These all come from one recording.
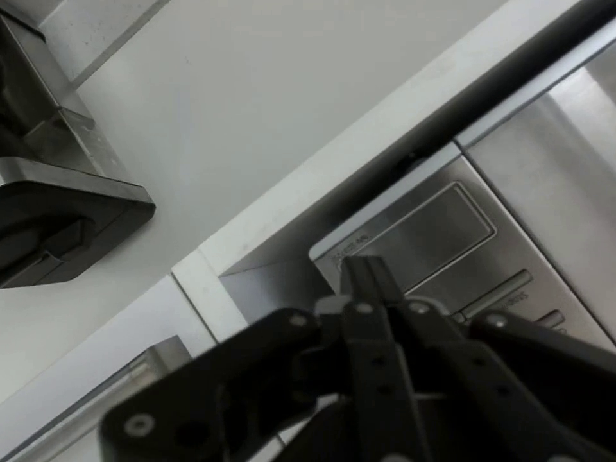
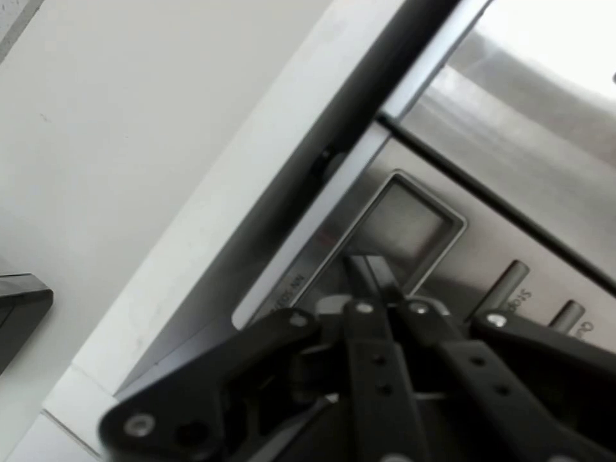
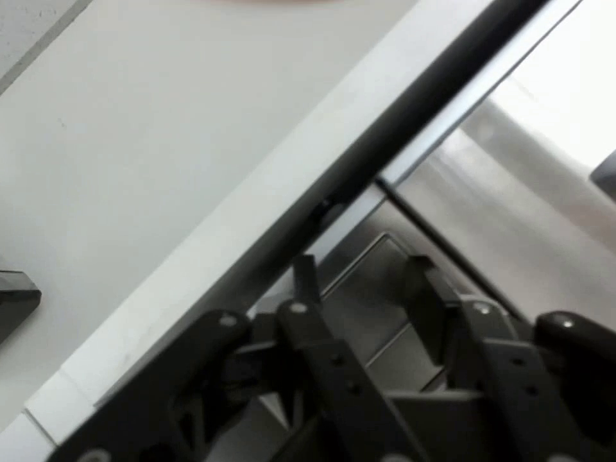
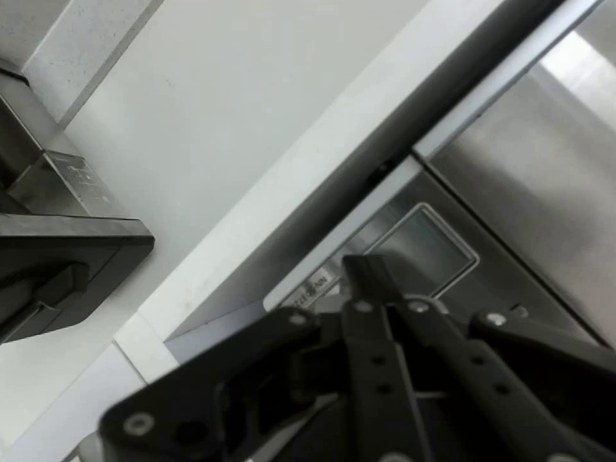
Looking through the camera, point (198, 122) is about 593 mm away.
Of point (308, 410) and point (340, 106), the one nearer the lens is point (308, 410).
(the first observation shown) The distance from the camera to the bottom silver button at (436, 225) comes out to 227 mm.
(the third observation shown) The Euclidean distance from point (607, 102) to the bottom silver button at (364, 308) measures 115 mm.
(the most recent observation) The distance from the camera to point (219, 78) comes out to 584 mm.
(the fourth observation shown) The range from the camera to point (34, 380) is 674 mm.
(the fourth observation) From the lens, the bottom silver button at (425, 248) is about 184 mm away.
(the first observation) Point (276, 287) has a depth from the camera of 296 mm.
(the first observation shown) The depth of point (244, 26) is 613 mm.
